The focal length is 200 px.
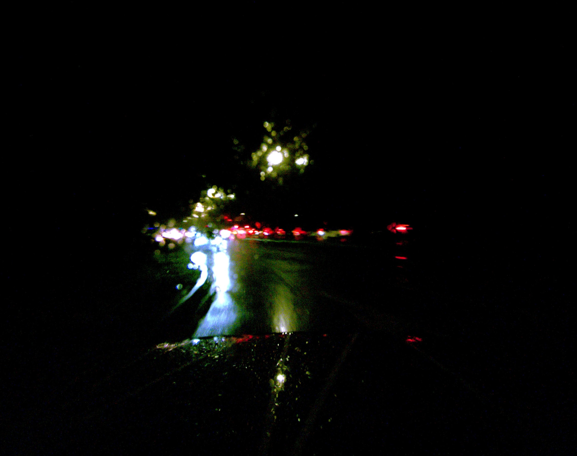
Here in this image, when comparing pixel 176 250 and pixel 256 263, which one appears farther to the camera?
pixel 176 250

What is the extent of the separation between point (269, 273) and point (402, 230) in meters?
15.0

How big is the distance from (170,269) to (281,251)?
683cm

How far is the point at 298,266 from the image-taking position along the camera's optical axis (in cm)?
832

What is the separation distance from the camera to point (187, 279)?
6.60m

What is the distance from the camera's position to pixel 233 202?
77.8 metres

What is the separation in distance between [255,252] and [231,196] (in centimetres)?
3477

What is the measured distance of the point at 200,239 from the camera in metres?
16.3

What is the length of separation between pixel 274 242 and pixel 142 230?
1277cm

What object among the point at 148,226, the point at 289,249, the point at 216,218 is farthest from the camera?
the point at 216,218

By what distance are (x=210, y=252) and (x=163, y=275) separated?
8489 mm

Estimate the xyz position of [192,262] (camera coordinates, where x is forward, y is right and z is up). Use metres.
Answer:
(9.85, -4.71, -1.55)

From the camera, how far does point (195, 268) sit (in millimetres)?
8386

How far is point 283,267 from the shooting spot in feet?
28.9

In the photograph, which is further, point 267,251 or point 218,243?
point 218,243

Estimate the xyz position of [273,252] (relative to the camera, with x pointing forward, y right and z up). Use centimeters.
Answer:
(1396, -115, -152)

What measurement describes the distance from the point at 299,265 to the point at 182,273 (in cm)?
448

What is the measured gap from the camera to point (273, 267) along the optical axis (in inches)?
342

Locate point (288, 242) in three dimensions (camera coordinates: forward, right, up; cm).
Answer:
(2085, -8, -122)

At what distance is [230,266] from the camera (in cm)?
944

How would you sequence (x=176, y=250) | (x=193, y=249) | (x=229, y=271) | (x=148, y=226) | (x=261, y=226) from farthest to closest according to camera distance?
(x=261, y=226), (x=148, y=226), (x=193, y=249), (x=176, y=250), (x=229, y=271)

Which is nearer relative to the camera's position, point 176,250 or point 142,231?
point 176,250

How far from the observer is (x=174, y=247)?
18.5 metres
